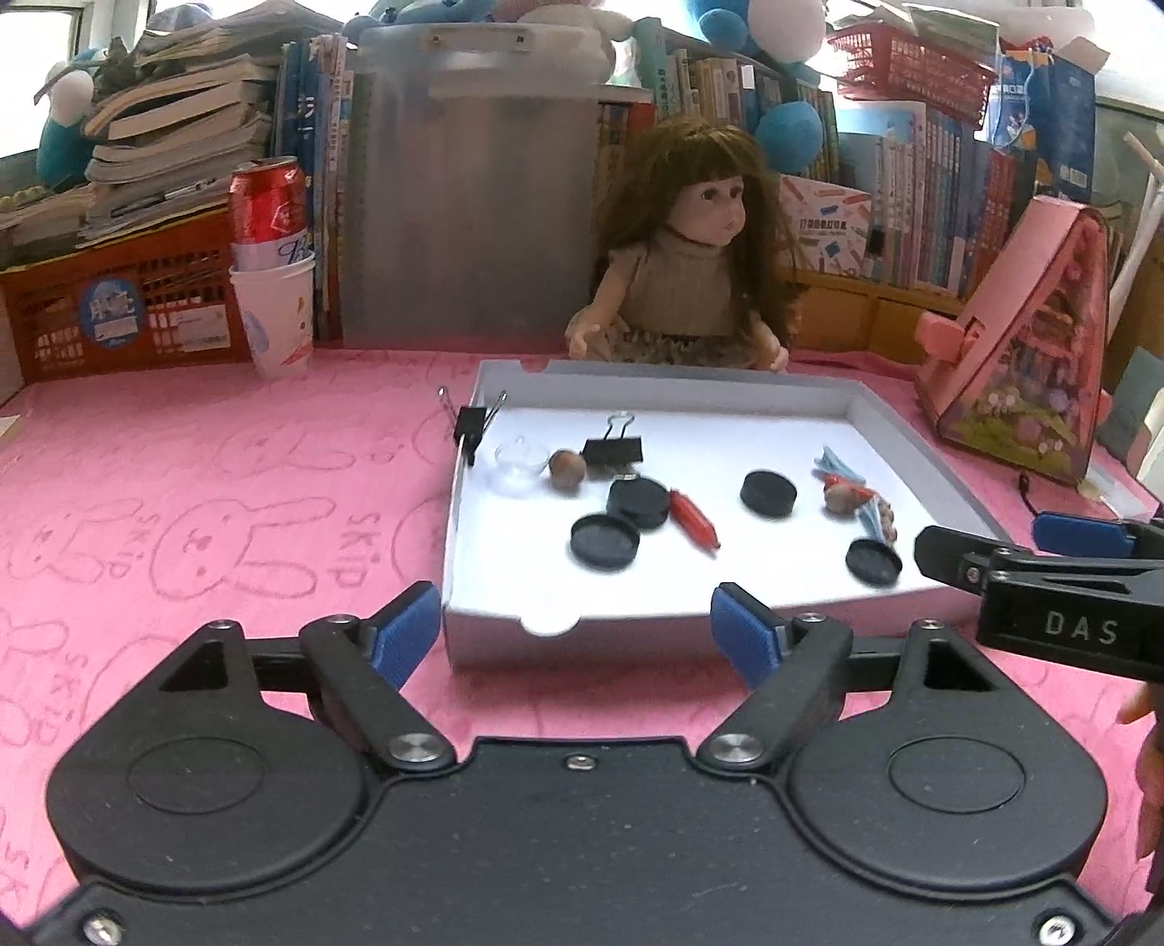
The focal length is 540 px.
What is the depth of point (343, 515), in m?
0.272
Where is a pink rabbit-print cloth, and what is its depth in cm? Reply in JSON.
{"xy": [175, 501], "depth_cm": 26.2}
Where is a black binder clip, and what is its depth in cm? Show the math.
Location: (620, 451)
Edges: (581, 452), (636, 437)
Size in the image = sqrt((636 - 581)^2 + (452 - 437)^2) = 57 px
Real size ≈ 3.4 cm
Distance from the camera = focal length * real size / size in the image = 540 * 3.4 / 57 = 32.2 cm
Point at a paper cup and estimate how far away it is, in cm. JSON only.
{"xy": [276, 297], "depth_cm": 37.3}
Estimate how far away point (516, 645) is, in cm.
19.0
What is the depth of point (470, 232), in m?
0.455
